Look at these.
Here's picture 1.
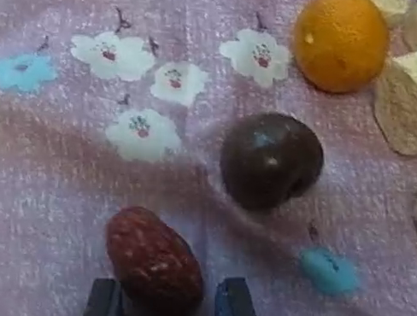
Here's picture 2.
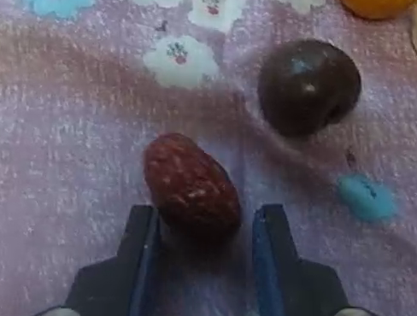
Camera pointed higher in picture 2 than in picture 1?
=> No
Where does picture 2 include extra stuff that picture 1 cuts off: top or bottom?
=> Bottom
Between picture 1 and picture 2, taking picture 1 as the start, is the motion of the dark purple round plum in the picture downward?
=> No
